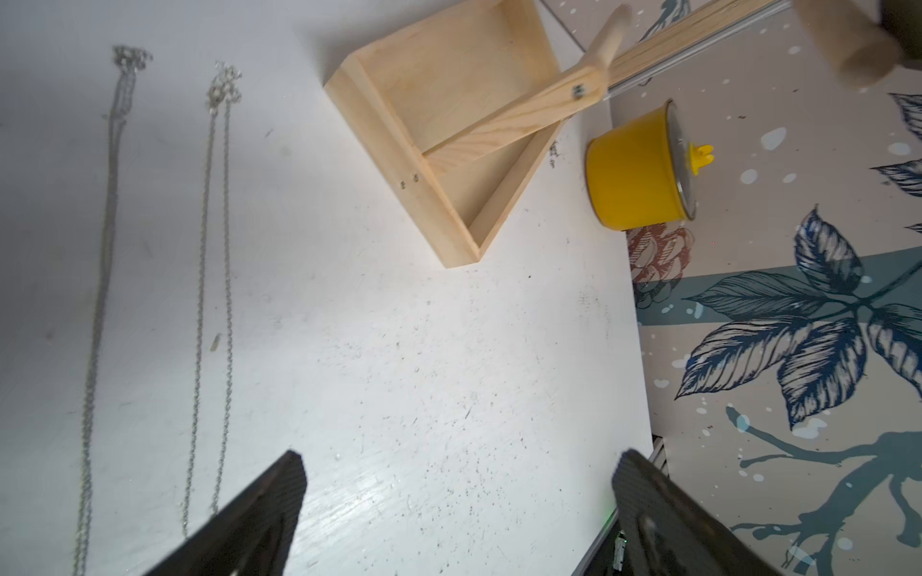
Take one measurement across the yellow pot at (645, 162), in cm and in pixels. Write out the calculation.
Physical span ≈ 15.3 cm
Edges: (625, 125), (675, 219)
Span in pixels = √((675 − 625)² + (219 − 125)²) = 106 px
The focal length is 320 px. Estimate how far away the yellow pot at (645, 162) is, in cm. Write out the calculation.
Depth = focal length × physical span ÷ span in pixels = 320 × 15.3 ÷ 106 = 46.2 cm
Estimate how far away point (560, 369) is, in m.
0.397
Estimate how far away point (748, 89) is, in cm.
56.7
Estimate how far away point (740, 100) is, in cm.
57.4
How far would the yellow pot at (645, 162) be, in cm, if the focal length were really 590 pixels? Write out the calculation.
Depth = focal length × physical span ÷ span in pixels = 590 × 15.3 ÷ 106 = 85.2 cm
